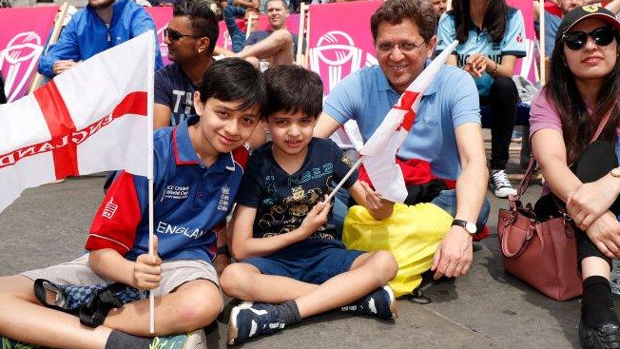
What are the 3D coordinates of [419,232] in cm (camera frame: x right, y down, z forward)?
(49, 26, 291)

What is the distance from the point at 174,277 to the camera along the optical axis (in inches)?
97.5

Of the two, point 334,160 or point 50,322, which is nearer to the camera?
point 50,322

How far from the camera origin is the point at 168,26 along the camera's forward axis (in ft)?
13.1

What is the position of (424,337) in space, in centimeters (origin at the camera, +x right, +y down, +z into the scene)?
(43, 61, 247)

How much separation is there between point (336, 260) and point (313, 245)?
128 mm

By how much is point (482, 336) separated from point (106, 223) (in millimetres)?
1461

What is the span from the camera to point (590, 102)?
2.88 m

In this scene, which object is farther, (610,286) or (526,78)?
(526,78)

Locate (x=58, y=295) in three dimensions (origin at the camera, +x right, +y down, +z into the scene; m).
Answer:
(-0.92, 0.44, 2.43)

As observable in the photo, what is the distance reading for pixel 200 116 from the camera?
8.61ft

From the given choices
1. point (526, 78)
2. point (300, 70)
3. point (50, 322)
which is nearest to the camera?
point (50, 322)

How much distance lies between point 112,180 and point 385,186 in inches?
45.2

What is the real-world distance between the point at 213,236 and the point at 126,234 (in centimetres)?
40

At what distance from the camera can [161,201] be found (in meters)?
2.56

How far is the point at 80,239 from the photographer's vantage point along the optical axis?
3.91 metres

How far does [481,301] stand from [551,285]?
30 centimetres

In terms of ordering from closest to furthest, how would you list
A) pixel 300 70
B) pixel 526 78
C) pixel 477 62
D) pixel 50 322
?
pixel 50 322, pixel 300 70, pixel 477 62, pixel 526 78

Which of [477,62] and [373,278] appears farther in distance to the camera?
[477,62]

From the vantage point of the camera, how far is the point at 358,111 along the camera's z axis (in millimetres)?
3331

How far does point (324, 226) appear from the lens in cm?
291

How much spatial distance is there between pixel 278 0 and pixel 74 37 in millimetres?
2493

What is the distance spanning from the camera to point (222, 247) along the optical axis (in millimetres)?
3047
